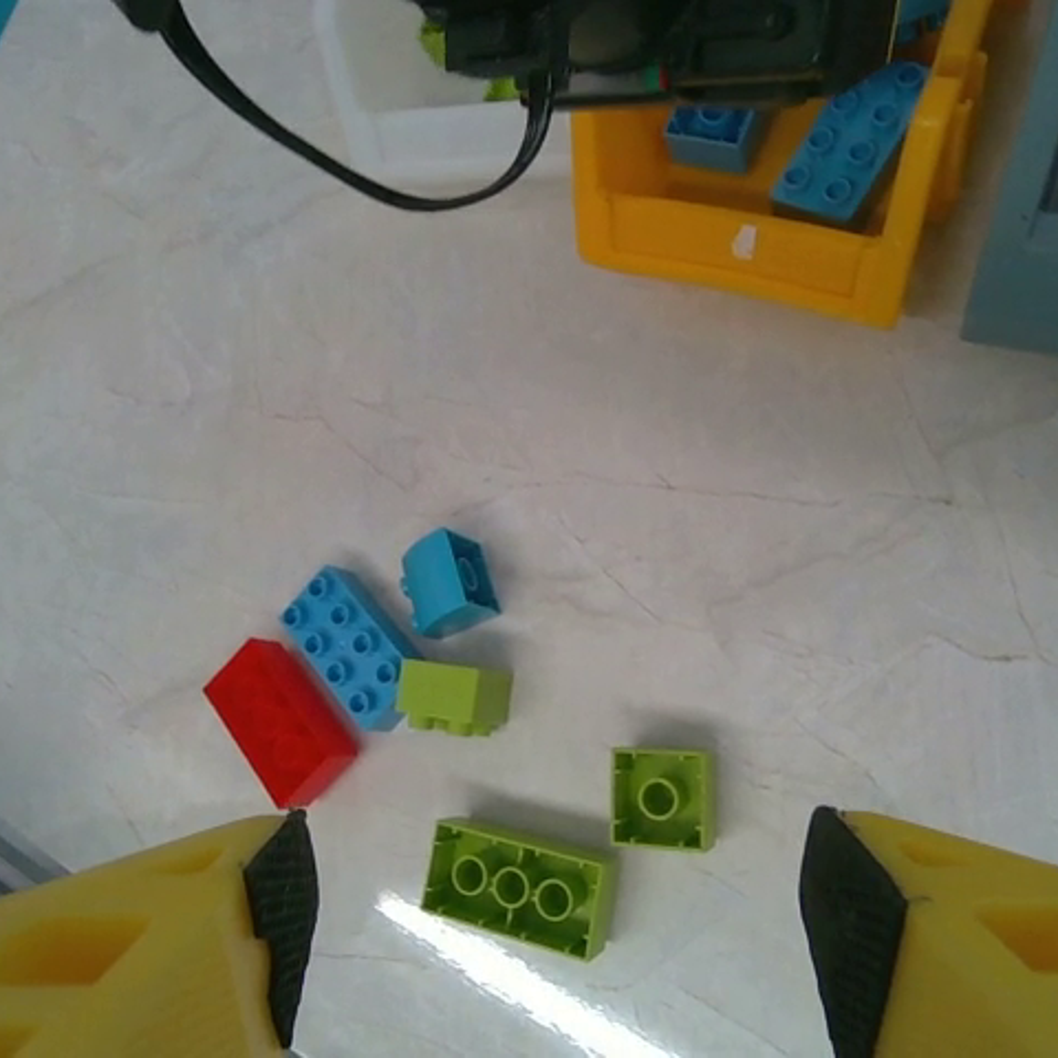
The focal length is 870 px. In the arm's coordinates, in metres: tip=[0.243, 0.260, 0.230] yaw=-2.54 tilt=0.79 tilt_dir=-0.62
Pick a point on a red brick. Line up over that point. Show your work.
Red brick: at (283, 719)
Where the gripper would land: (773, 800)
Offset right in the image ~ -0.183 m
Offset up in the image ~ 0.031 m
Image right, in the arm's axes = (cos(yaw), sin(yaw)) = (cos(-2.54), sin(-2.54)) = (-0.824, -0.566)
Image up, in the arm's axes = (-sin(yaw), cos(yaw)) = (0.566, -0.824)
Move = offset right * image right + offset up * image up = -0.183 * (-0.824, -0.566) + 0.031 * (0.566, -0.824) = (0.168, 0.078) m
Goal = tip + move = (0.243, 0.260) + (0.168, 0.078) = (0.411, 0.338) m
Length of the move = sqrt(0.168**2 + 0.078**2) = 0.185 m
Lined up before moving (within 0.02 m)? 0.185 >= 0.02, so no
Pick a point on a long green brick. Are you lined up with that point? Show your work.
Long green brick: at (523, 887)
Where the gripper would land: (773, 800)
Offset right in the image ~ -0.085 m
Offset up in the image ~ -0.029 m
Image right, in the arm's axes = (cos(yaw), sin(yaw)) = (cos(-2.54), sin(-2.54)) = (-0.824, -0.566)
Image up, in the arm's axes = (-sin(yaw), cos(yaw)) = (0.566, -0.824)
Move = offset right * image right + offset up * image up = -0.085 * (-0.824, -0.566) + (-0.029) * (0.566, -0.824) = (0.054, 0.072) m
Goal = tip + move = (0.243, 0.260) + (0.054, 0.072) = (0.297, 0.332) m
Length of the move = sqrt(0.054**2 + 0.072**2) = 0.090 m
Lined up (within 0.02 m)? 0.090 >= 0.02, so no
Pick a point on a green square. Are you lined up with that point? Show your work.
Green square: at (660, 794)
Where the gripper would land: (773, 800)
Offset right in the image ~ -0.035 m
Offset up in the image ~ 0.002 m
Image right, in the arm's axes = (cos(yaw), sin(yaw)) = (cos(-2.54), sin(-2.54)) = (-0.824, -0.566)
Image up, in the arm's axes = (-sin(yaw), cos(yaw)) = (0.566, -0.824)
Move = offset right * image right + offset up * image up = -0.035 * (-0.824, -0.566) + 0.002 * (0.566, -0.824) = (0.030, 0.018) m
Goal = tip + move = (0.243, 0.260) + (0.030, 0.018) = (0.273, 0.278) m
Length of the move = sqrt(0.030**2 + 0.018**2) = 0.035 m
Lined up (within 0.02 m)? 0.035 >= 0.02, so no
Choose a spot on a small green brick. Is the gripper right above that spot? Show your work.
Small green brick: at (455, 699)
Where the gripper would land: (773, 800)
Offset right in the image ~ -0.103 m
Offset up in the image ~ 0.036 m
Image right, in the arm's axes = (cos(yaw), sin(yaw)) = (cos(-2.54), sin(-2.54)) = (-0.824, -0.566)
Image up, in the arm's axes = (-sin(yaw), cos(yaw)) = (0.566, -0.824)
Move = offset right * image right + offset up * image up = -0.103 * (-0.824, -0.566) + 0.036 * (0.566, -0.824) = (0.105, 0.029) m
Goal = tip + move = (0.243, 0.260) + (0.105, 0.029) = (0.348, 0.289) m
Length of the move = sqrt(0.105**2 + 0.029**2) = 0.109 m
Lined up (within 0.02 m)? 0.109 >= 0.02, so no
